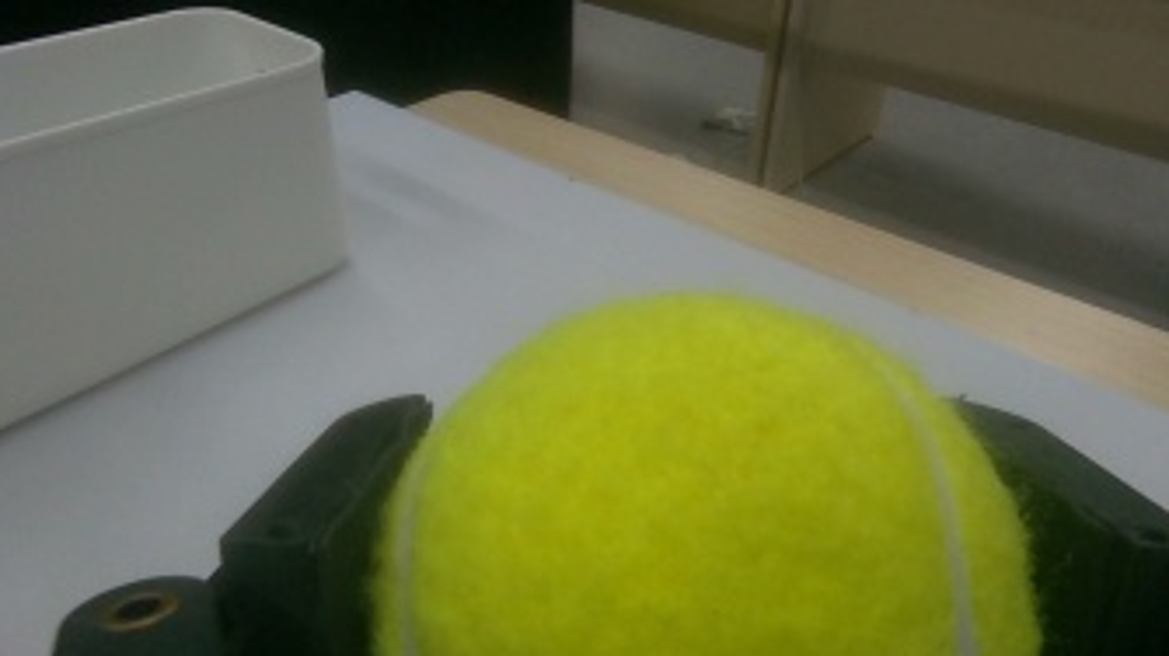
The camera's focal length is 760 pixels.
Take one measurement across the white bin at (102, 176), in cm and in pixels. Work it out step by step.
True size ≈ 13.7 cm
Edge pixels: (49, 41), (117, 373)
Apparent size = √((117 − 49)² + (373 − 41)²) = 339 px
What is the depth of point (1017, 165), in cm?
201.7
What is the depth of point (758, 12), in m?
1.550
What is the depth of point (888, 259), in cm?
40.6
